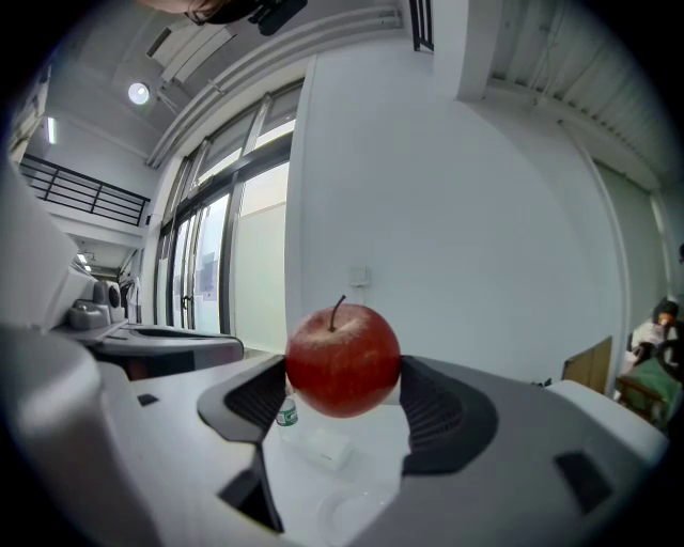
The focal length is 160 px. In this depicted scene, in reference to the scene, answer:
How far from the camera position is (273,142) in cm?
123.3

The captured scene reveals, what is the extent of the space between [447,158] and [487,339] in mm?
812

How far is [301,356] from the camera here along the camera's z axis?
0.075 m

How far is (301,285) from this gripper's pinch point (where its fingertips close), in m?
0.646

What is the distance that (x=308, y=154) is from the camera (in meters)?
0.806

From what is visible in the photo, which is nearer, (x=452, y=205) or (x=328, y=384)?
(x=328, y=384)

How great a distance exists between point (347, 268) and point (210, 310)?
1.582 meters

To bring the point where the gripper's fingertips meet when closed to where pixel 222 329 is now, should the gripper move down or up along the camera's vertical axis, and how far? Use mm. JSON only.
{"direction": "down", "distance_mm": 442}

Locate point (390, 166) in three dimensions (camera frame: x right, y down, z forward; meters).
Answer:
(0.222, -0.513, 0.663)

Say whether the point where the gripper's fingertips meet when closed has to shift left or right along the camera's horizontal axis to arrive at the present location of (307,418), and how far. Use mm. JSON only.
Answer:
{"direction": "left", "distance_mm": 116}

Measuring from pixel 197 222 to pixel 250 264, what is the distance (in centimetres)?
123.5

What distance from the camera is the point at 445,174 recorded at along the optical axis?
58.8 cm

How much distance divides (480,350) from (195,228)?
2.761 meters

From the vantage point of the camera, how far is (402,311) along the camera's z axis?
59.5cm

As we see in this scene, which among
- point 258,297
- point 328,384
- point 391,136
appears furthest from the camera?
point 258,297

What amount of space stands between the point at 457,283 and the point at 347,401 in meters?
0.647

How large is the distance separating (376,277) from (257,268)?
3.360 feet

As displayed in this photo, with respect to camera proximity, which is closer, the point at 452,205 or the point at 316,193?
the point at 452,205

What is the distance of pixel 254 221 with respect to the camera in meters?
1.294

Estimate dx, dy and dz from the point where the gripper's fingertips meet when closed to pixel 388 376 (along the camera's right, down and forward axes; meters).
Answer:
(0.030, -0.002, -0.034)

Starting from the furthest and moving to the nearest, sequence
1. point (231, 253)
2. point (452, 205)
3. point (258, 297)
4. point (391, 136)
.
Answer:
point (231, 253)
point (258, 297)
point (391, 136)
point (452, 205)

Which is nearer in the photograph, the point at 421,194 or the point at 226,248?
the point at 421,194

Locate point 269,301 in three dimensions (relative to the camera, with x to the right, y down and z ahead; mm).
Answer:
(-556, 205, 1152)

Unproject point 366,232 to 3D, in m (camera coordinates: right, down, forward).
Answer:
(0.095, -0.180, 0.668)

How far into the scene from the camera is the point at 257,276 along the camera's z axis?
121.6 centimetres

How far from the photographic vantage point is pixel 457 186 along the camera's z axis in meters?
0.569

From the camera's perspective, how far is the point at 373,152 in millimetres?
694
